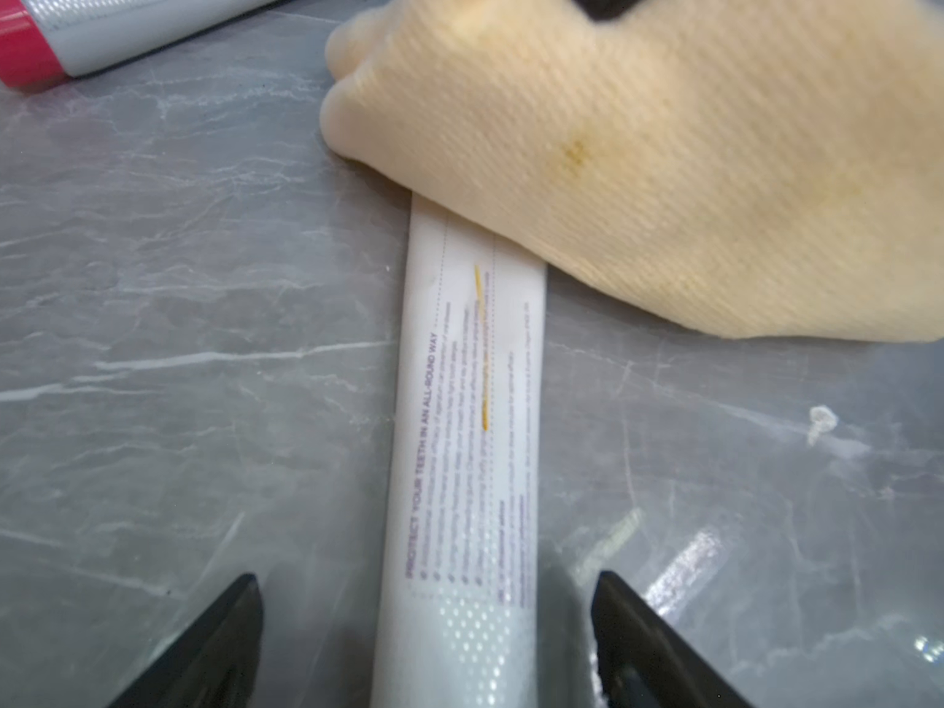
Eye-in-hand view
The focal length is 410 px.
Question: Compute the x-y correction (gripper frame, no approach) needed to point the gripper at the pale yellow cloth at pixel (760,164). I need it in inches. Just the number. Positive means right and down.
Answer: [2.7, -3.3]

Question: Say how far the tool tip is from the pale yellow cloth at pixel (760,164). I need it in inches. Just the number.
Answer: 4.4

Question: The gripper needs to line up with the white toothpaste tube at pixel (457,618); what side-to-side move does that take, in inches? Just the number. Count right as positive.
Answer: 0.2

